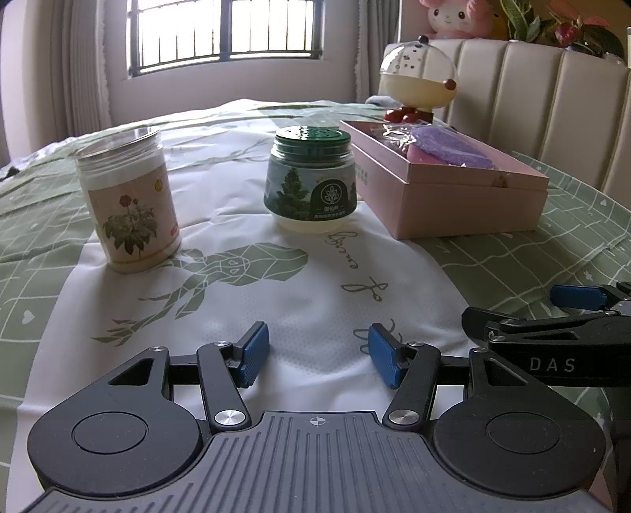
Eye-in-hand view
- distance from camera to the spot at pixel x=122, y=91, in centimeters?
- about 146.5 cm
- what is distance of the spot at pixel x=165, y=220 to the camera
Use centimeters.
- about 21.2 cm
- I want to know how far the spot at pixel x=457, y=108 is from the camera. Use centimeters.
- about 75.5 cm
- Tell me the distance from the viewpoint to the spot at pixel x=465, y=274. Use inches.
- about 8.3 in
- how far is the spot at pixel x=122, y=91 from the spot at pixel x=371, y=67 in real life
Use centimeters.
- about 175.2 cm
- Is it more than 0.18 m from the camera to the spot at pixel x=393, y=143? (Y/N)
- Y
